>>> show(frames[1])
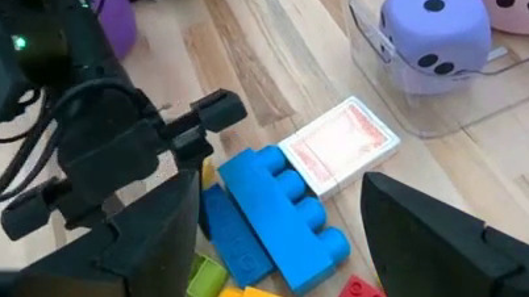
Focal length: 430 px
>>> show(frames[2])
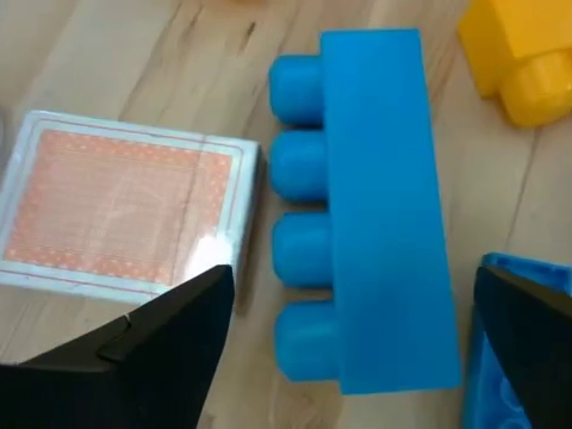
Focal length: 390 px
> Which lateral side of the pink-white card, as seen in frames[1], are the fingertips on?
left
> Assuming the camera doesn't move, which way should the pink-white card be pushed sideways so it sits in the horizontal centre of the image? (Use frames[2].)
right
